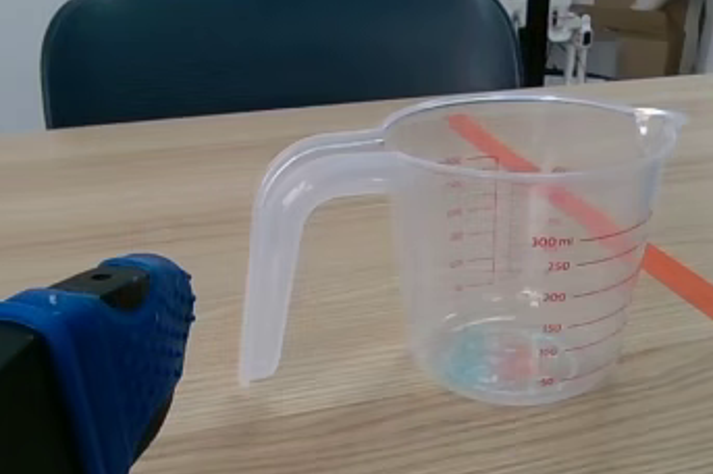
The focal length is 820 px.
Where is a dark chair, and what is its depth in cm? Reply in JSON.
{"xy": [281, 42], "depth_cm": 75.0}
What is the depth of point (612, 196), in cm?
23.0
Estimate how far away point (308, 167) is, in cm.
24.7
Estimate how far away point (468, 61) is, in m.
0.786
